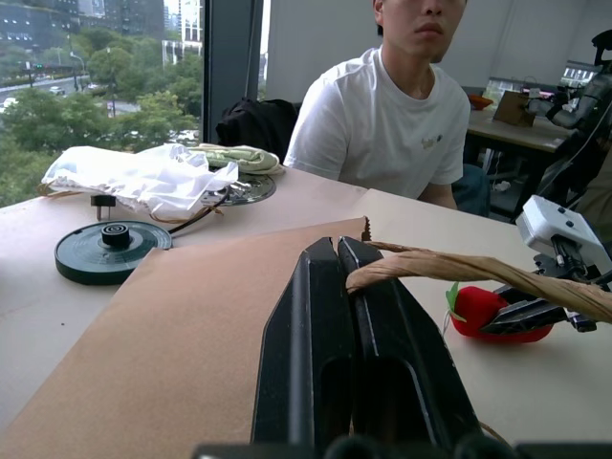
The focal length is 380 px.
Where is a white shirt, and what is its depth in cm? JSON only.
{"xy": [364, 134], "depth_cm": 83.0}
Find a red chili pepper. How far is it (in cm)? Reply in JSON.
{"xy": [474, 306], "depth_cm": 33.6}
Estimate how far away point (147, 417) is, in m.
0.139
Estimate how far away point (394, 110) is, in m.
0.809
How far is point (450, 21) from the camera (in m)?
0.710
